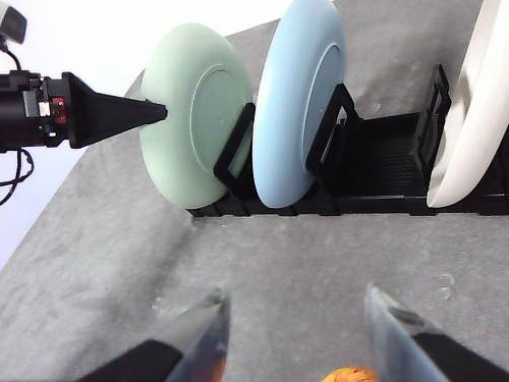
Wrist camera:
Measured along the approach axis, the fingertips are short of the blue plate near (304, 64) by 25 cm.
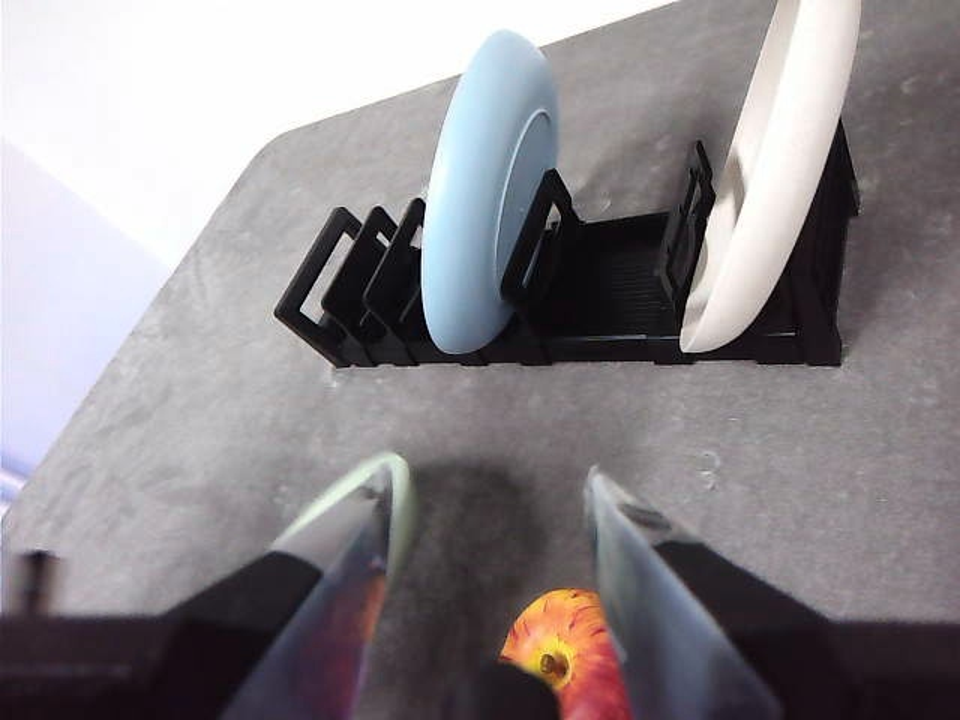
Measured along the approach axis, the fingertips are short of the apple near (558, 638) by 11 cm.
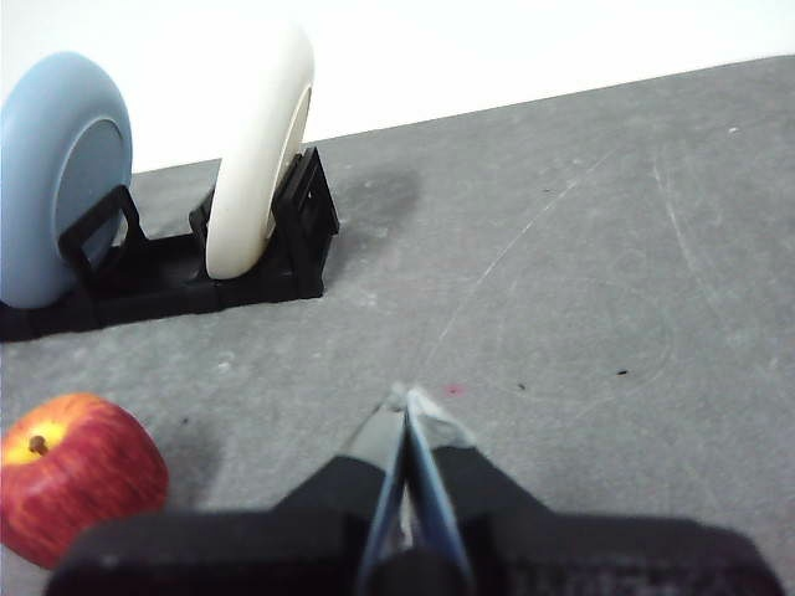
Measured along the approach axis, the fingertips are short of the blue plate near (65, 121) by 28 cm.
